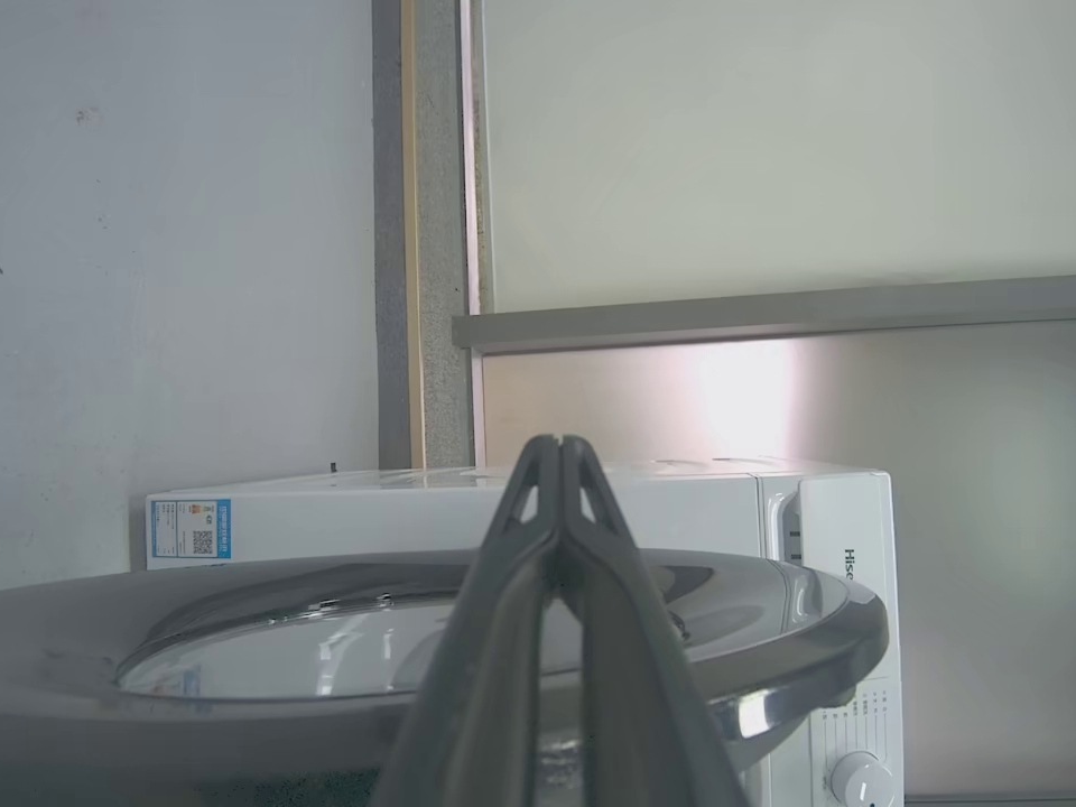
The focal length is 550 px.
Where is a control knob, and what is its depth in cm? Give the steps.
Pixel: (861, 776)
Edge pixels: (826, 778), (893, 778)
Span in the image = 893 - 826 = 67 px
True span ≈ 5.7 cm
Depth = focal length × true span / span in the image = 550 × 5.7 / 67 = 46.8 cm
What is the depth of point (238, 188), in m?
0.895
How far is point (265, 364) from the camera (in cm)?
93.0
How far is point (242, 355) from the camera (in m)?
0.876
